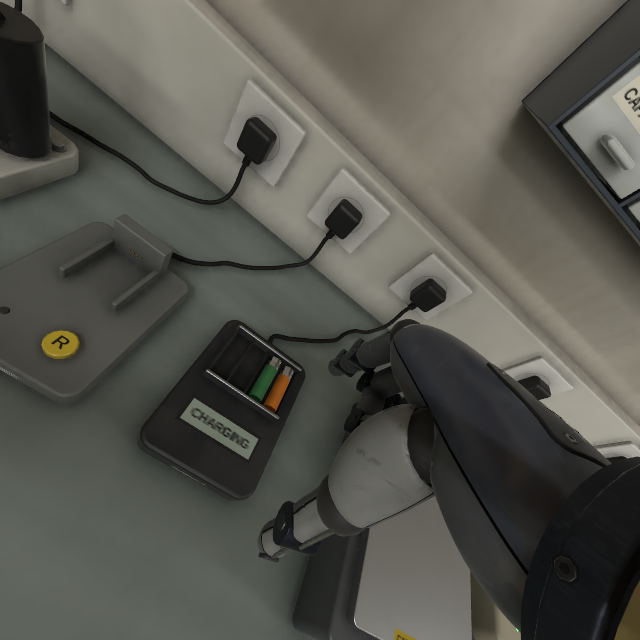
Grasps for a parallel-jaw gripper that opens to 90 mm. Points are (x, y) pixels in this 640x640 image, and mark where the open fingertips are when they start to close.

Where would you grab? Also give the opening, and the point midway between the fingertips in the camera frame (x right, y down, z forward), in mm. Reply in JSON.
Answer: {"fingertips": [[80, 241], [155, 294]], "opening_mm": 76, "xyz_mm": [-185, -47, 277]}

